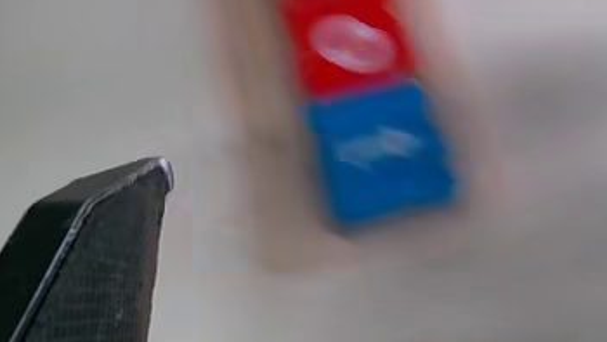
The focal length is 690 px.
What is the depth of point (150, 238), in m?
0.093
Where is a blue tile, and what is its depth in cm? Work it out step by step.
Pixel: (384, 158)
Edge pixels: (319, 167), (442, 139)
Apparent size = √((442 − 319)² + (167 − 139)²) = 126 px
Real size ≈ 2.9 cm
Depth = focal length × real size / apparent size = 690 × 2.9 / 126 = 15.9 cm
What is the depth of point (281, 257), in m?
0.163
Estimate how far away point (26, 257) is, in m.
0.067
